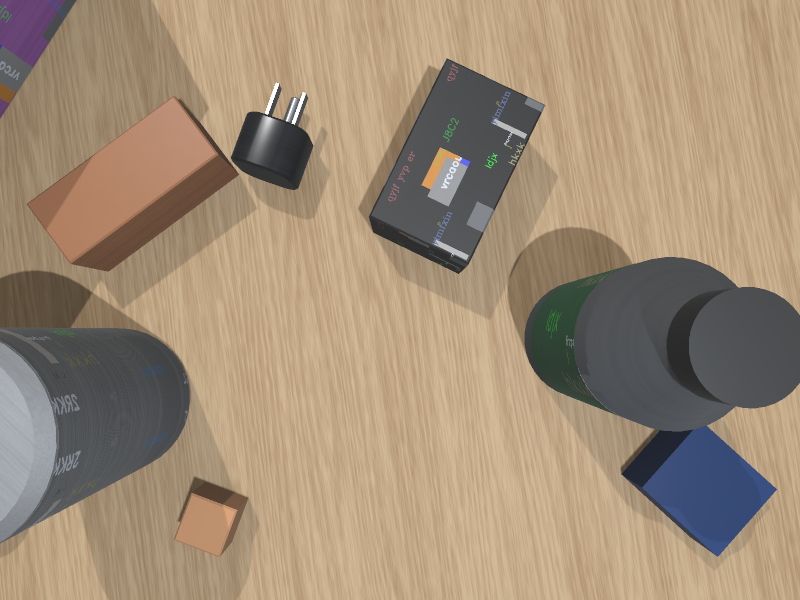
Q1. How far from the camera would you say the box near [454, 166] is?
A1. ~25.8 cm

Q2. How far from the camera would you say the block near [700, 485] is?
A2. ~27.0 cm

Q3. How far from the camera would you say pixel [48, 549] is?
A3. ~29.4 cm

Q4. How far from the camera would you say the bottle near [665, 343] is?
A4. ~17.2 cm

Q5. How far from the camera would you say pixel [333, 562] is?
A5. ~29.4 cm

Q6. How far from the camera would you say pixel [104, 194] is?
A6. ~26.5 cm

Q7. With pixel [81, 250] as zero, what's the depth of pixel [250, 68]?
A7. ~4.1 cm

Q8. Tell me the distance between the camera and pixel [465, 239].
A8. ~25.7 cm

